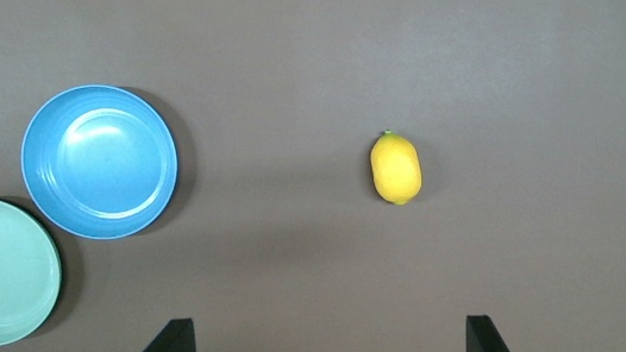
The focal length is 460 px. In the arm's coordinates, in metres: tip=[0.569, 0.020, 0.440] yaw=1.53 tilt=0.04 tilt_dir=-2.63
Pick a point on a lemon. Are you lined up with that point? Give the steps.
Lemon: pixel (398, 177)
Going straight down, the gripper lands at: (358, 173)
Gap right in the image: about 0.049 m
Gap up in the image: about 0.001 m
Image right, in the arm's axes = (cos(yaw), sin(yaw)) = (cos(1.53), sin(1.53)) = (0.041, 0.999)
Image up, in the arm's axes = (-sin(yaw), cos(yaw)) = (-0.999, 0.041)
Move = gap right * image right + gap up * image up = 0.049 * (0.041, 0.999) + 0.001 * (-0.999, 0.041) = (0.001, 0.049) m
Target = tip + move = (0.569, 0.020) + (0.001, 0.049) = (0.570, 0.069) m
Distance to move = sqrt(0.001^2 + 0.049^2) = 0.049 m
Lined up (within 0.02 m)? 0.049 >= 0.02, so no
